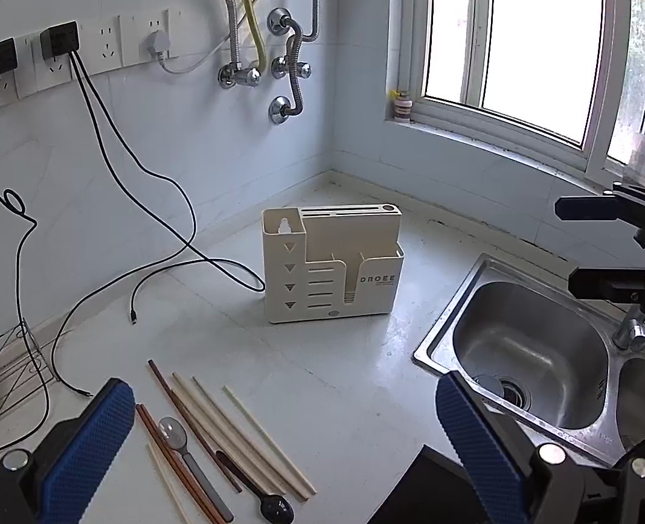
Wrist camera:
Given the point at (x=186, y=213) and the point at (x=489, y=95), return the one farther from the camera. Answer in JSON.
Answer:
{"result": "point at (x=489, y=95)"}
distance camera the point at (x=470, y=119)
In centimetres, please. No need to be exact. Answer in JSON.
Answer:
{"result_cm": 81}
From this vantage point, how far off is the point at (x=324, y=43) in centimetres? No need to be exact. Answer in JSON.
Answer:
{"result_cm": 80}
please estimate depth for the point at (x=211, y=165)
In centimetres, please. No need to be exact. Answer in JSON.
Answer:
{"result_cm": 70}
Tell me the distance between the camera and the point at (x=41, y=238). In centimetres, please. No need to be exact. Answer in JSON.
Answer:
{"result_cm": 46}
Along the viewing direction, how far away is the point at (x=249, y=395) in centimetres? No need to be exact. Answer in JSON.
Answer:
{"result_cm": 48}
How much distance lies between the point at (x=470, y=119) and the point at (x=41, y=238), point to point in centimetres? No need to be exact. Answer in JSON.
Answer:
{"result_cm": 92}
